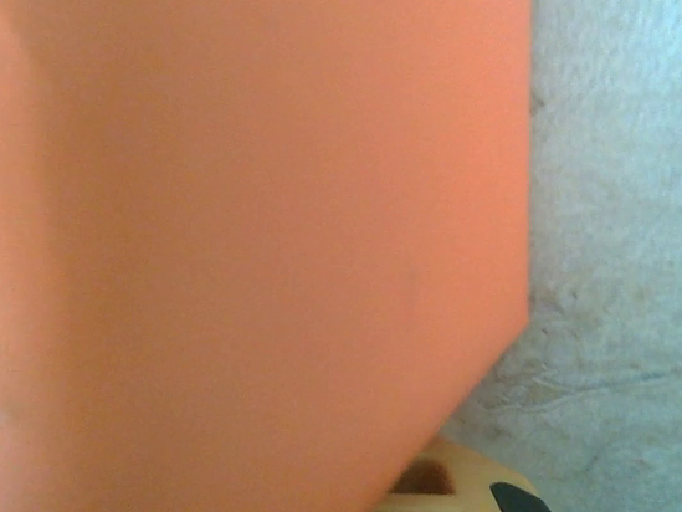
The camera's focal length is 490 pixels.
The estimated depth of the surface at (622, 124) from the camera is 6.5 cm.
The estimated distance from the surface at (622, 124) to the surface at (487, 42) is 2.1 cm.
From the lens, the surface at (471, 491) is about 6.2 cm away.
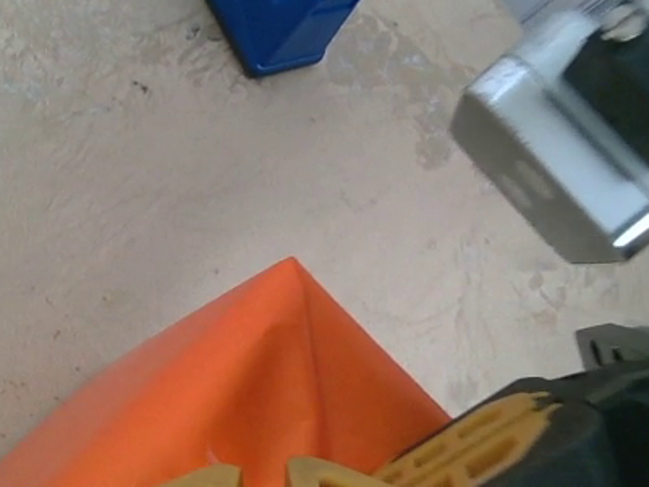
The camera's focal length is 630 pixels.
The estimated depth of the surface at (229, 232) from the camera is 32.9 cm.
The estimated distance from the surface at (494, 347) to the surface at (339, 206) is 13.7 cm.
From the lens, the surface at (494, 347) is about 41.5 cm away.
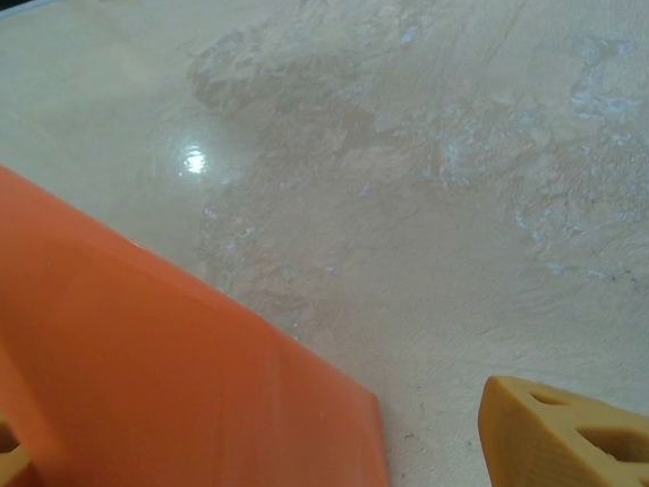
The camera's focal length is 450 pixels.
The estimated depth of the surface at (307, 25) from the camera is 33.4 cm.
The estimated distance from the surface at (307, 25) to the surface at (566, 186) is 21.8 cm.
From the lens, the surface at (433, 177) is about 25.7 cm away.
